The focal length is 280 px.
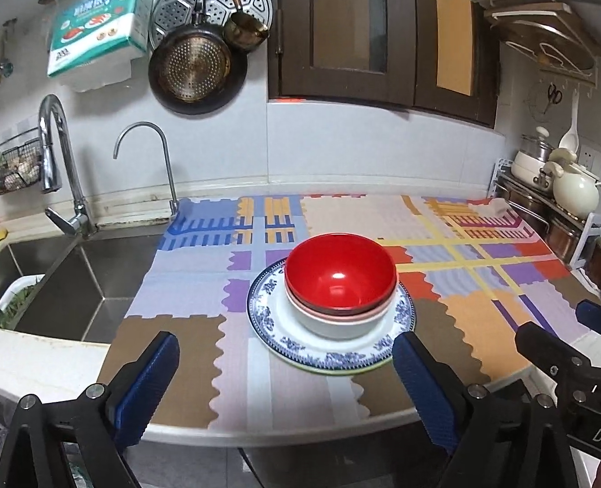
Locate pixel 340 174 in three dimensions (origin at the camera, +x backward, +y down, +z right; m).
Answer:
(-0.680, -0.176, 0.103)

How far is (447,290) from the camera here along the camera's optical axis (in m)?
0.395

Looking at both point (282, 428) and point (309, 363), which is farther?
point (309, 363)

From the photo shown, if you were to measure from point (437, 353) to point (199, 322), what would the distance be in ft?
1.005

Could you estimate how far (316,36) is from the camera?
0.541 metres

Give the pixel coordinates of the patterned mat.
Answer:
(468,266)

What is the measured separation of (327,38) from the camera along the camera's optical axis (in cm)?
54.3

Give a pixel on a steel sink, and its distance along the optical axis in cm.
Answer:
(63, 284), 45.4 cm

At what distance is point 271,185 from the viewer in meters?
0.660

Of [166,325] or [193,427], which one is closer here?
[193,427]

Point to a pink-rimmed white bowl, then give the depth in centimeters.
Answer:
(334, 322), 25.3 centimeters

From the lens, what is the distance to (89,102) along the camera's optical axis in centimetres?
46.3

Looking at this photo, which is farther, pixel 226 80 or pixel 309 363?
pixel 226 80

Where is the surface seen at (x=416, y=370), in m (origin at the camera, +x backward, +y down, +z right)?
(-0.085, 0.045, 0.042)

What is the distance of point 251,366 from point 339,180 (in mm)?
521

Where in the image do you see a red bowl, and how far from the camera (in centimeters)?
(340, 272), 33.0 centimeters

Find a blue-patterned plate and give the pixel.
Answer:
[271,316]

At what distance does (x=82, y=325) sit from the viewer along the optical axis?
0.496m

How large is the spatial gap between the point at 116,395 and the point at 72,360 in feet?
1.059

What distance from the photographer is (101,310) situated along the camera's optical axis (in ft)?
1.908

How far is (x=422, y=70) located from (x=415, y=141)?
0.220 m

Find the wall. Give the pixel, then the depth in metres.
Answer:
[218, 143], 0.595 metres

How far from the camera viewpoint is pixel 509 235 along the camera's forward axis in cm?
57.7
